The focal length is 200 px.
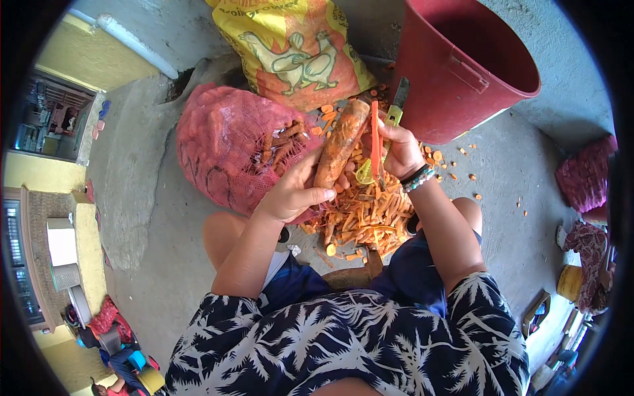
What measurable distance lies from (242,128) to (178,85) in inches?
45.51

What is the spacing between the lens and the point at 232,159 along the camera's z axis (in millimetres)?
633

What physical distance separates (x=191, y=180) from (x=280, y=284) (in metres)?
0.58

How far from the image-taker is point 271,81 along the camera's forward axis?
2.018 ft

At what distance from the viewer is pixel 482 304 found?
0.532 ft

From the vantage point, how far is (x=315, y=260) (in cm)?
80.8

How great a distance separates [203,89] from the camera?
2.305 feet

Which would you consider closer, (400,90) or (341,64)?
(400,90)

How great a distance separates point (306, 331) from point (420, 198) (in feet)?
0.81

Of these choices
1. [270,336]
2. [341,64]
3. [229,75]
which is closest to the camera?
[270,336]

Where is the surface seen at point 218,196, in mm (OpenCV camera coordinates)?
(-348, -17, 686)

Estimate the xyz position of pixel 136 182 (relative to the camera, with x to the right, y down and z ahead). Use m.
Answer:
(-1.217, -0.127, 0.984)

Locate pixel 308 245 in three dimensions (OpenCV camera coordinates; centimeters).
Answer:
(-2.2, 17.9, 81.4)

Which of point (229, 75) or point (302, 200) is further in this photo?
point (229, 75)

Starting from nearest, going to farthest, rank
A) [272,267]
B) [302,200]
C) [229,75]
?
[302,200] → [272,267] → [229,75]

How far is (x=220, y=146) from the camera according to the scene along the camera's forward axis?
61.3 centimetres

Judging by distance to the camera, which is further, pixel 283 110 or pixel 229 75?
pixel 229 75

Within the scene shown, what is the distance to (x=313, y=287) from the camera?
1.388ft

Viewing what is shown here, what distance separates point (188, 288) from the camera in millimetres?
947

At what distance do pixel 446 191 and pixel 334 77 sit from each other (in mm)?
633

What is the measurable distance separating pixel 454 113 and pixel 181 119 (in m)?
0.93

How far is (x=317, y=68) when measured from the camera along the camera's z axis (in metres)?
0.57

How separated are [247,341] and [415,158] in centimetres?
32.4
